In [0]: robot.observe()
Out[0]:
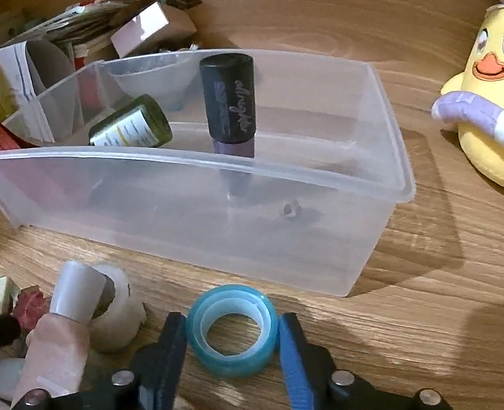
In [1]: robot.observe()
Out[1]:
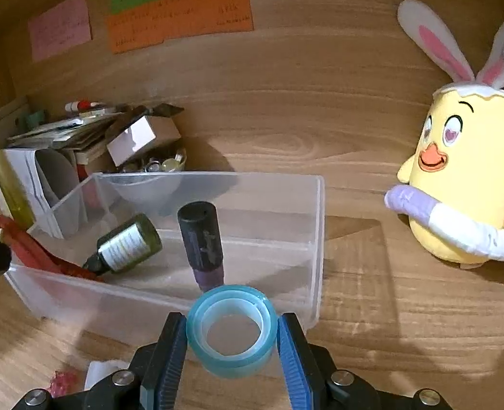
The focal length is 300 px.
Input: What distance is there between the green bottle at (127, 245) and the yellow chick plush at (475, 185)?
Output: approx. 306 mm
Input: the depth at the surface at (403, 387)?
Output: approx. 158 mm
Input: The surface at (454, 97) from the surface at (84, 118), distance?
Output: approx. 398 mm
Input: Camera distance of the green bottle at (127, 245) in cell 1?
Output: approx. 251 mm
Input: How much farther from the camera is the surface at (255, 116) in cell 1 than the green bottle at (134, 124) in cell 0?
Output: 184 mm
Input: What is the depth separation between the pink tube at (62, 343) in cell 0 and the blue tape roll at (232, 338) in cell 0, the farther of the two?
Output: approx. 41 mm
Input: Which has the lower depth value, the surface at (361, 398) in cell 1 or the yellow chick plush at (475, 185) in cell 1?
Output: the surface at (361, 398) in cell 1
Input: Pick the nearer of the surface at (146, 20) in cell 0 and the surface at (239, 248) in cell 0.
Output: the surface at (239, 248) in cell 0
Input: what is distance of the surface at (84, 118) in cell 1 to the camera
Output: approx. 312 mm
